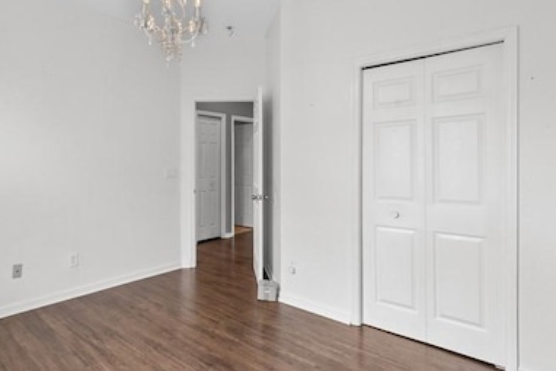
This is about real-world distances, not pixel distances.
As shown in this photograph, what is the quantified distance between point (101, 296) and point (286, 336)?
187cm

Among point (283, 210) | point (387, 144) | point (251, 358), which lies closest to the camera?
point (251, 358)

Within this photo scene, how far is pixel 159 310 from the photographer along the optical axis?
10.5ft

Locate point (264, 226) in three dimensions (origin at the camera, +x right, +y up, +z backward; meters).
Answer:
(-0.21, -0.46, -4.31)

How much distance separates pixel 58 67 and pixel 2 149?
927 millimetres

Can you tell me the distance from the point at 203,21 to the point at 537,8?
1979mm

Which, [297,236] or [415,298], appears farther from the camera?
[297,236]

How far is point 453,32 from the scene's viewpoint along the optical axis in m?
2.65

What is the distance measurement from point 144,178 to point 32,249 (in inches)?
53.8

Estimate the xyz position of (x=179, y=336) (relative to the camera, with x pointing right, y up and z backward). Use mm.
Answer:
(-766, -1138, -2754)

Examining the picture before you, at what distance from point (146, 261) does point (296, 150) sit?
2139 mm

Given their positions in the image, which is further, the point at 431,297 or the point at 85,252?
the point at 85,252

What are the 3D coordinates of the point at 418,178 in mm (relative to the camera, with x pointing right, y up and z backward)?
(981, 65, -2896)

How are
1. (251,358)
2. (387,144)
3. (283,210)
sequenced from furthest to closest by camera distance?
1. (283,210)
2. (387,144)
3. (251,358)

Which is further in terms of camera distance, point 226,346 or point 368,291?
point 368,291

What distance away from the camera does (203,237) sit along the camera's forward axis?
615 centimetres

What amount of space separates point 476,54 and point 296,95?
139cm

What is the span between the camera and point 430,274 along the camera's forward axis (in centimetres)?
290

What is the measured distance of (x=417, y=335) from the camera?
2.97 metres

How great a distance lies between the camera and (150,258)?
4117mm

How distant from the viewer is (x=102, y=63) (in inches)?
137

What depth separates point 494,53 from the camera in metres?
2.58

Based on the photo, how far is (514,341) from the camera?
256 centimetres
